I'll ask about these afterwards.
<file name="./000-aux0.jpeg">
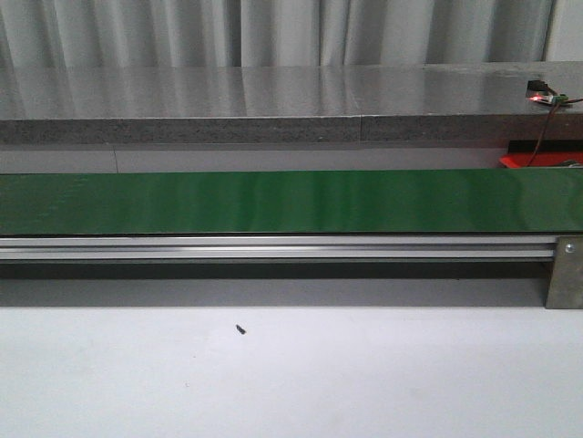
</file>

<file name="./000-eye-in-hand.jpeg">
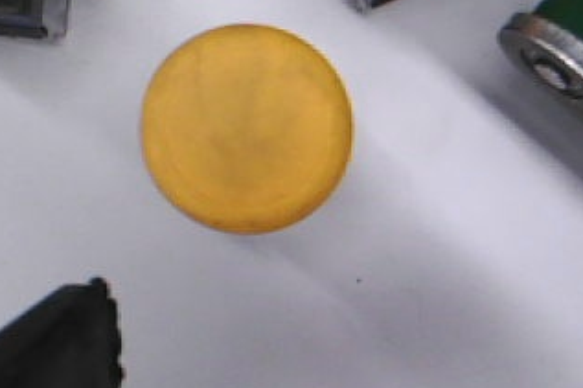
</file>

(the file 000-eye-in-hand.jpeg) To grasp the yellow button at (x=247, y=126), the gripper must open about 3.8 centimeters.
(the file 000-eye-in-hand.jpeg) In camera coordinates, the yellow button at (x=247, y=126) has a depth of 16.0 centimeters.
